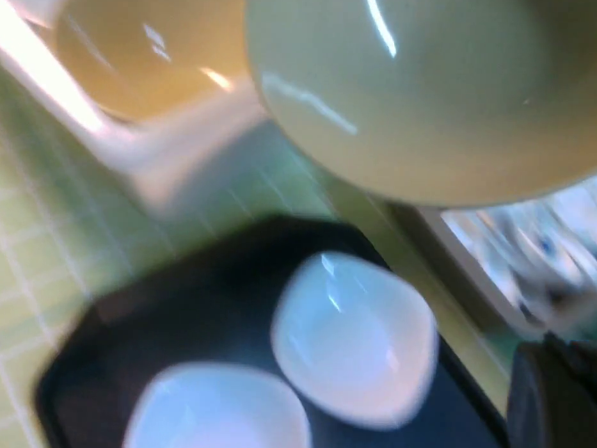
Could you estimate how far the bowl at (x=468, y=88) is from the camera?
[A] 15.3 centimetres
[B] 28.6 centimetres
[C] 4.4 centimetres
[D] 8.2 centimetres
B
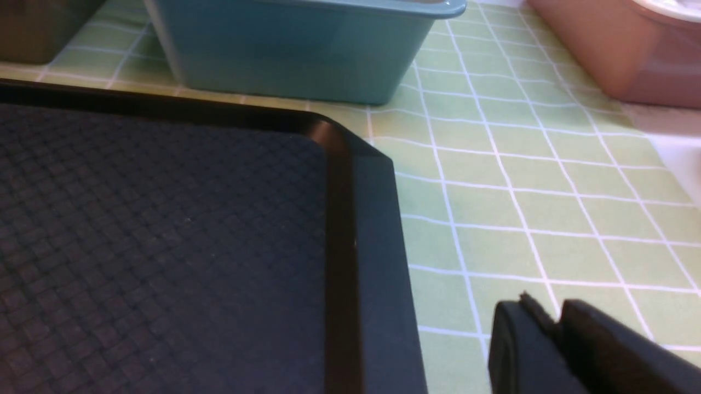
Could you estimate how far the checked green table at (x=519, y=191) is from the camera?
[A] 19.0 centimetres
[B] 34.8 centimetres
B
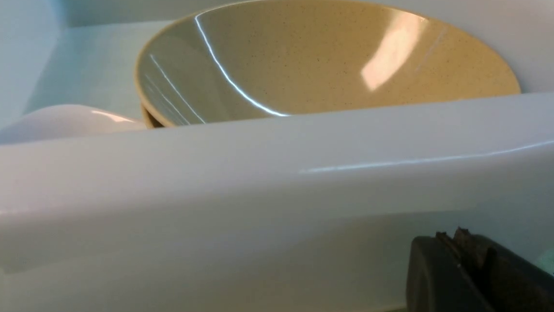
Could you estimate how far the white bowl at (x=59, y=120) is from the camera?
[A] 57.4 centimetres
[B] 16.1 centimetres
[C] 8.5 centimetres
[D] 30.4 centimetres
D
